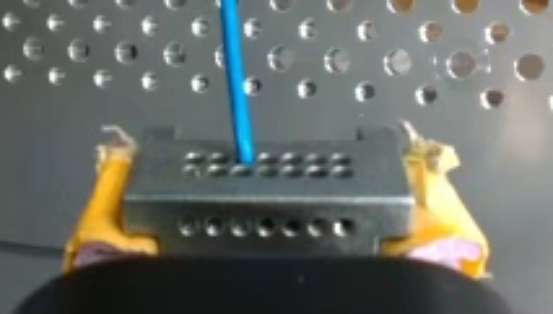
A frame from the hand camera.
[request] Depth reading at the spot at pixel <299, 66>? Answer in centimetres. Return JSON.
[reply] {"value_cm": 27.1}
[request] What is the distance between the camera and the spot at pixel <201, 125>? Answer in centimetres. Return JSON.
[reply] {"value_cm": 28.6}
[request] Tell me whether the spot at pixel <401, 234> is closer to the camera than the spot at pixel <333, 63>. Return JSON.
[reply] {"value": true}
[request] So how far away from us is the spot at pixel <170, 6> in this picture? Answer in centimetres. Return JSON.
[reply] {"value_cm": 28.5}
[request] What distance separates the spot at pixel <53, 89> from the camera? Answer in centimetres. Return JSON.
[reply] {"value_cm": 30.6}
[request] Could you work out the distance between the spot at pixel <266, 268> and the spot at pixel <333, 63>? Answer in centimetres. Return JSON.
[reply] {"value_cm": 18.8}
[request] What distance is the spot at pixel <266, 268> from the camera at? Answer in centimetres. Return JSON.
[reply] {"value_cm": 8.8}
